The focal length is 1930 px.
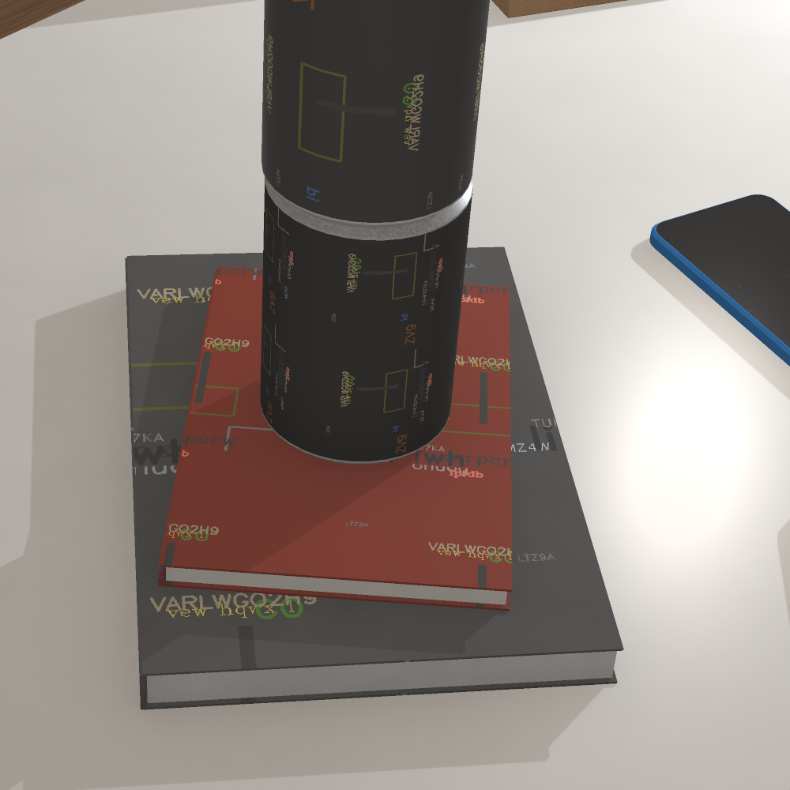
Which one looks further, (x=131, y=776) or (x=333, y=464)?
(x=333, y=464)

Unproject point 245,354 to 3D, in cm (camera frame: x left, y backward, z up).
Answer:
(6.0, -77.7, 1.6)

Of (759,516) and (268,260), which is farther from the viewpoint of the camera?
(759,516)

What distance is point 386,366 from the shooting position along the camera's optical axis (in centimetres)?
69.5

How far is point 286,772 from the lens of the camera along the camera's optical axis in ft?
2.13

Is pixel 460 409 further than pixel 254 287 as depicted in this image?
No

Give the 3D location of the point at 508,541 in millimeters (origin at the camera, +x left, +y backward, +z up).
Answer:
(-41, -701, -53)

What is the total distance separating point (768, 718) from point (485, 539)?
0.387 feet

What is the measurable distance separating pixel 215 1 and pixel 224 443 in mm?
408

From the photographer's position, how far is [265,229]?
2.271ft

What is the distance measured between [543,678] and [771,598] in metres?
0.10

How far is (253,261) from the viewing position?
0.84 m

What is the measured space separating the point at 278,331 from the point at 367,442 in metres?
0.05

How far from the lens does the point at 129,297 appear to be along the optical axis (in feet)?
2.69

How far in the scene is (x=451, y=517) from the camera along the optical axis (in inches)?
27.90

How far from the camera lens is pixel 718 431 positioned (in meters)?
0.80

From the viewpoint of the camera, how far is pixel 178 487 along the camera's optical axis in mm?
712
